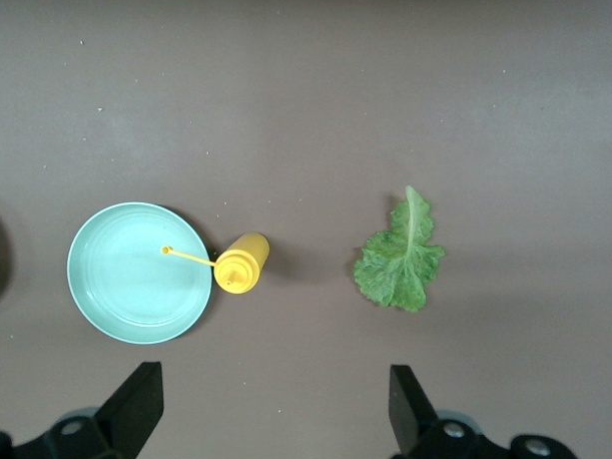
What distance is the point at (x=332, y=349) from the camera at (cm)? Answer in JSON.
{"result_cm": 56.3}
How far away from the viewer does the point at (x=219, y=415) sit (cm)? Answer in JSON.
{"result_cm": 57.7}
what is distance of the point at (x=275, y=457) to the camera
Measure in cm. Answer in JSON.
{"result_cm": 58.5}
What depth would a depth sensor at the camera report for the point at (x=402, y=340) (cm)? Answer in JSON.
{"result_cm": 56.1}
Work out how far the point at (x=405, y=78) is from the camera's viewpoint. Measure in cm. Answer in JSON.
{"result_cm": 51.5}
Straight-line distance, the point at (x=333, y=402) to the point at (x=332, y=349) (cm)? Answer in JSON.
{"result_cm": 8.4}
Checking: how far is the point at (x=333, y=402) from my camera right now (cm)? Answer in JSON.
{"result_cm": 57.4}
